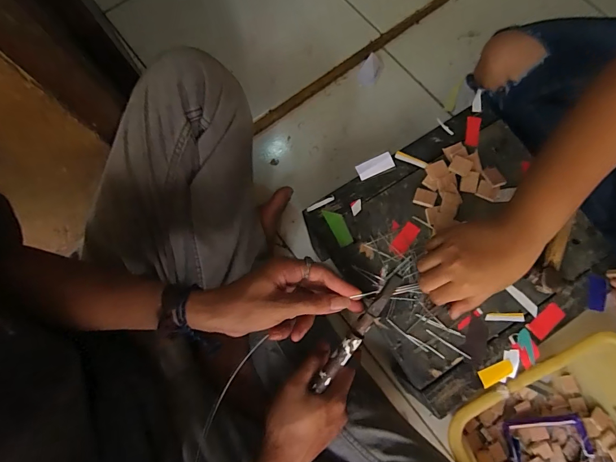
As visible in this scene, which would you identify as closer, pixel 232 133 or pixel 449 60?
pixel 232 133

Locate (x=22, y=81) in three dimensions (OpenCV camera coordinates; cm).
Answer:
(-27.9, -14.7, 38.3)

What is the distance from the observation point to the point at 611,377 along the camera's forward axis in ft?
1.55

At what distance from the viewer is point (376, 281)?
0.42 metres

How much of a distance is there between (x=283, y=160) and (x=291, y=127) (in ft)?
0.22

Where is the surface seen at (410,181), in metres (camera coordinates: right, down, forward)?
(0.126, -0.060, 0.443)

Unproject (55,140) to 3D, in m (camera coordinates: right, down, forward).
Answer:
(-0.298, -0.107, 0.461)

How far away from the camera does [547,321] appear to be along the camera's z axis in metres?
0.39

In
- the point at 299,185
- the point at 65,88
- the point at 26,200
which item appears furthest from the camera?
the point at 299,185

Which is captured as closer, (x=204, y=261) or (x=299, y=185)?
(x=204, y=261)

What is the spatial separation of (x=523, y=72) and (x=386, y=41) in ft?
1.03

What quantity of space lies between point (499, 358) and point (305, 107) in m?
0.54

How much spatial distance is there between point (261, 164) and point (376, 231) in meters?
0.32

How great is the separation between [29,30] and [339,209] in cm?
34.5

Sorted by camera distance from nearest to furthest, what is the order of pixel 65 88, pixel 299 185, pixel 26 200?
pixel 65 88 → pixel 26 200 → pixel 299 185

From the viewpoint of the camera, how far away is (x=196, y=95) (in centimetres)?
44.7

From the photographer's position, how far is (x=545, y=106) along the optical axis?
0.47 m

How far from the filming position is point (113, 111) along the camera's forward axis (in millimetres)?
483

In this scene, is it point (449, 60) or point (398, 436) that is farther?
point (449, 60)

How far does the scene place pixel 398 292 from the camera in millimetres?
410

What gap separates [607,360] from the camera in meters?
0.47

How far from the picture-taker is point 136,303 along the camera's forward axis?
39.2 cm

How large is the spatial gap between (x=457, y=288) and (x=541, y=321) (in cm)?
13.2
